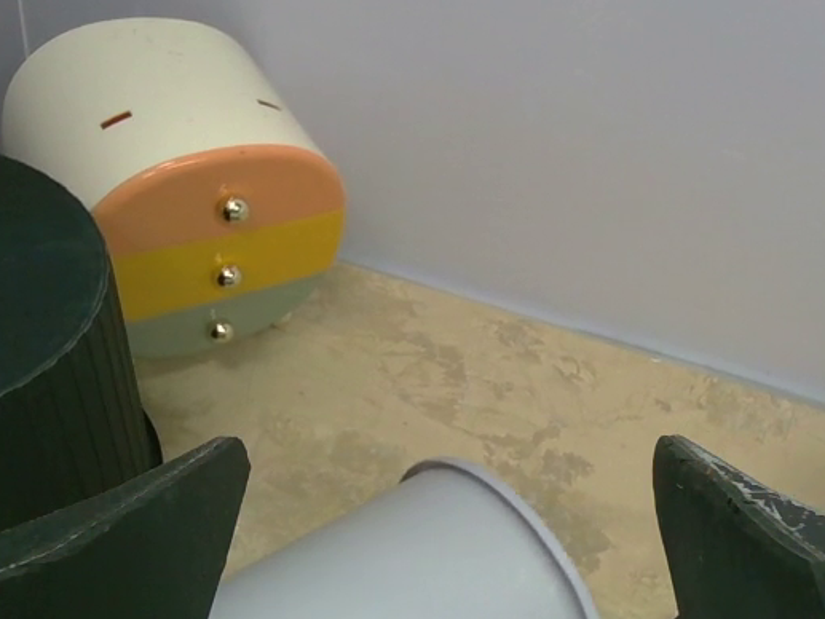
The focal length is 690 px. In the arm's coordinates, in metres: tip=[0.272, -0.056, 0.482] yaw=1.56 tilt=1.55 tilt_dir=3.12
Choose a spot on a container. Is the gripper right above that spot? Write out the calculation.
Container: at (150, 120)
Spot straight below the gripper: below the image
Error right in the image ≈ -0.166 m
Error up in the image ≈ 0.348 m
Image right, in the arm's axes = (cos(yaw), sin(yaw)) = (cos(1.56), sin(1.56)) = (0.011, 1.000)
Image up, in the arm's axes = (-sin(yaw), cos(yaw)) = (-1.000, 0.011)
Move = error right * image right + error up * image up = -0.166 * (0.011, 1.000) + 0.348 * (-1.000, 0.011) = (-0.350, -0.162) m
Target = tip + move = (0.272, -0.056) + (-0.350, -0.162) = (-0.078, -0.218) m
Length of the move = sqrt((-0.350)^2 + (-0.162)^2) = 0.386 m
Lined up (within 0.02 m)? 0.386 >= 0.02, so no
